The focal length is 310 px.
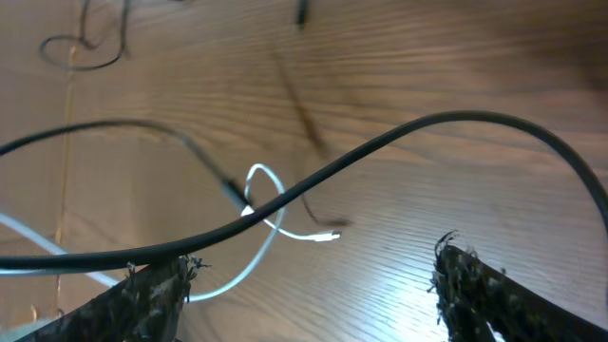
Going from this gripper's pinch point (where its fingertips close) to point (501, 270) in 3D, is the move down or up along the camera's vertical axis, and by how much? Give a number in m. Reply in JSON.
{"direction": "down", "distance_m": 0.033}

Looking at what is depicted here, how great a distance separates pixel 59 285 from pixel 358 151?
0.882 m

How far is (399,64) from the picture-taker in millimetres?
253

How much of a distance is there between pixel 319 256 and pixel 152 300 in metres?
0.232

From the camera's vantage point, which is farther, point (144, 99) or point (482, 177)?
point (144, 99)

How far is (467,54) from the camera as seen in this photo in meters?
0.222

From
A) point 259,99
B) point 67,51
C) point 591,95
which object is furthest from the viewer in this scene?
point 67,51

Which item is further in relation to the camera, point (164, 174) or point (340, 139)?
point (164, 174)

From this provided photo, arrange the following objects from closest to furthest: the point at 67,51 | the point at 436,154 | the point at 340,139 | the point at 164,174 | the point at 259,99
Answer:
the point at 436,154
the point at 340,139
the point at 259,99
the point at 164,174
the point at 67,51

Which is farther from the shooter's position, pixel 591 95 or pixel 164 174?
pixel 164 174

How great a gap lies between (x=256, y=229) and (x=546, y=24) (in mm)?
305

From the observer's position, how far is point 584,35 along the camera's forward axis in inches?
7.25

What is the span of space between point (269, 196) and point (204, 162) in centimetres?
12.5

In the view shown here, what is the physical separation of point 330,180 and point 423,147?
8.9cm

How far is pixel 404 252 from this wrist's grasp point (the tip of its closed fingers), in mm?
176

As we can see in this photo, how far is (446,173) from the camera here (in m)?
0.229

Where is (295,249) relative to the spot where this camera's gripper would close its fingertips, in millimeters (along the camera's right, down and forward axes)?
(-5, 46, 219)

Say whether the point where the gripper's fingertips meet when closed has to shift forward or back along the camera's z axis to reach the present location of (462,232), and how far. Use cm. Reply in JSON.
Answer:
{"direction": "forward", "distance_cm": 12.7}

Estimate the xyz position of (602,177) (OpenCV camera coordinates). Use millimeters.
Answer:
(175, 4, 178)

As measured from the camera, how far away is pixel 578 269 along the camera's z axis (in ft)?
0.601

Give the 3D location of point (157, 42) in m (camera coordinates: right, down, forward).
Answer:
(-0.235, -0.208, 0.500)

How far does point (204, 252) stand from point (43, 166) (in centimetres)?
59.5

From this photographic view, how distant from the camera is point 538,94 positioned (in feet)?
0.645

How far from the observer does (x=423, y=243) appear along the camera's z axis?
9.36 inches

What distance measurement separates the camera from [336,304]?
283mm

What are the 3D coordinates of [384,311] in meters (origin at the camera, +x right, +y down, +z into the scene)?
(0.069, 0.118, 0.256)

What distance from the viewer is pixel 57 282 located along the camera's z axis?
0.781 meters
